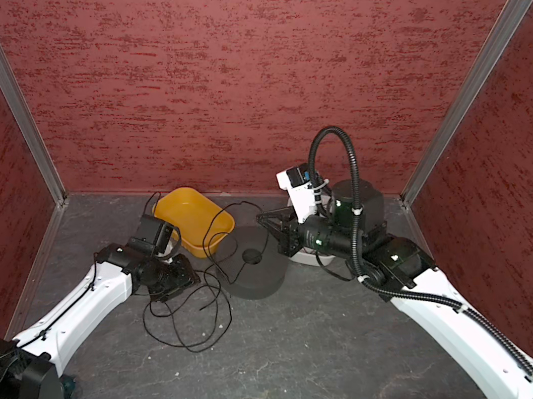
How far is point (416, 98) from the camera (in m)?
0.993
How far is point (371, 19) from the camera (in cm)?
83.1
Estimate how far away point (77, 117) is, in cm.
104.2
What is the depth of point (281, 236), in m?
0.647
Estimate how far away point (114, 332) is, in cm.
93.6
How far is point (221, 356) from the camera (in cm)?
89.5
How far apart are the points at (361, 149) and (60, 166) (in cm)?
95.8
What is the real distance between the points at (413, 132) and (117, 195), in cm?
94.7
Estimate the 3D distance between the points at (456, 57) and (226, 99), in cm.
58.0
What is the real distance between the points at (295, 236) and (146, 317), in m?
0.520
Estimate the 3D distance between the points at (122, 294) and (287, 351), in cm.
50.4
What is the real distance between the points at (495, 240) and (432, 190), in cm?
30.5
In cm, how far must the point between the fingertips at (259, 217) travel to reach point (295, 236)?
10.3
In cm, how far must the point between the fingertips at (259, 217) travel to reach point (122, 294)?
28.7
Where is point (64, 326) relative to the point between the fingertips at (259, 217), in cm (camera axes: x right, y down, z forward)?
-28.0, 15.0, -21.5
